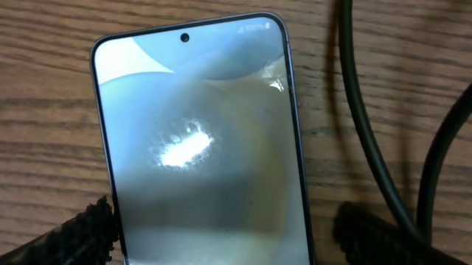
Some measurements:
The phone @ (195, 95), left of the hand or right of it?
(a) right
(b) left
b
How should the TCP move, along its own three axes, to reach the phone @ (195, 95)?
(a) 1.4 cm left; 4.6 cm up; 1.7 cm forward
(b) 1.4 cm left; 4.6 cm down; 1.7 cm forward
a
